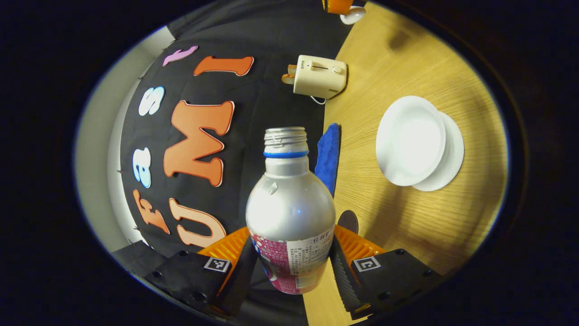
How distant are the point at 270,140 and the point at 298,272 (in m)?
0.117

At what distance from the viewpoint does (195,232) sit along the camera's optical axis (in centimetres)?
50.8

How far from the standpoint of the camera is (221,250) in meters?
0.083

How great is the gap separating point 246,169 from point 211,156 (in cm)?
15.1

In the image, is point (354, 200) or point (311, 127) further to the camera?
point (311, 127)

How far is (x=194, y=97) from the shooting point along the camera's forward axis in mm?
481

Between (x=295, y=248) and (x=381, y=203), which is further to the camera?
(x=381, y=203)

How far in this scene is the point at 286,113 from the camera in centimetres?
53.9

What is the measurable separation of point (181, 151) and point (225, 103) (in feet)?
0.944

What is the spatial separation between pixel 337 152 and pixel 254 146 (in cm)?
30.1

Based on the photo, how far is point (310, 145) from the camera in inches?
21.63

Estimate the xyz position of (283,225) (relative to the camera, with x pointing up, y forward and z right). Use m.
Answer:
(-0.039, 0.076, -0.003)

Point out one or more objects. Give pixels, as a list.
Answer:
- silver water bottle (290, 213)

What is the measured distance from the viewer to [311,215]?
3.15 inches

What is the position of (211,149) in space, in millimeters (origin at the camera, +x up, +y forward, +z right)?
(72, 490, -298)

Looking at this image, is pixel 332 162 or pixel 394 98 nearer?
pixel 394 98

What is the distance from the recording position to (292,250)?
7.8cm

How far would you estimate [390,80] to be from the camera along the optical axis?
0.476 feet
